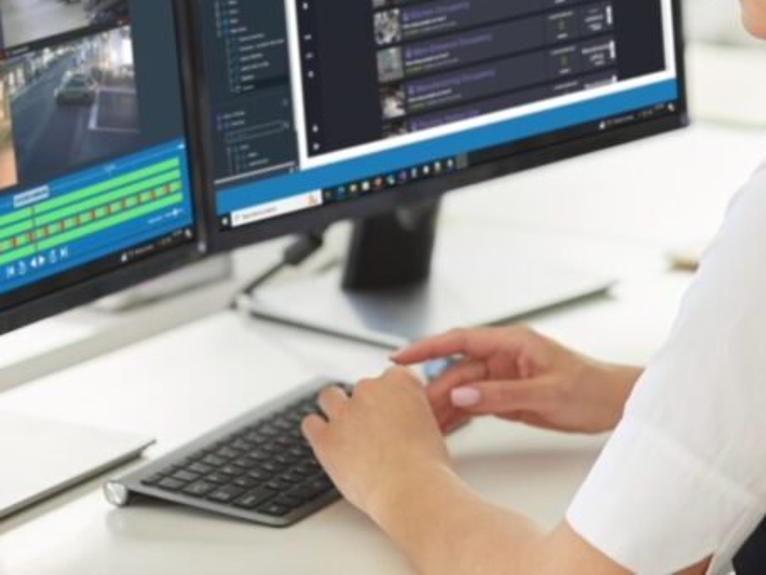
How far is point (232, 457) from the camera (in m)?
2.867
